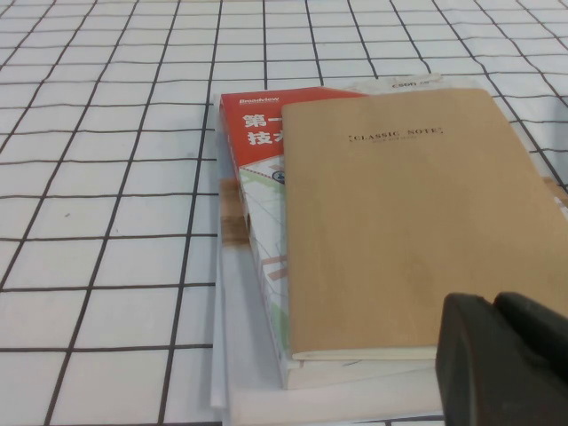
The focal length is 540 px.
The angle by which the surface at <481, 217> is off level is 1 deg.
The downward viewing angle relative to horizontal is 40 deg.
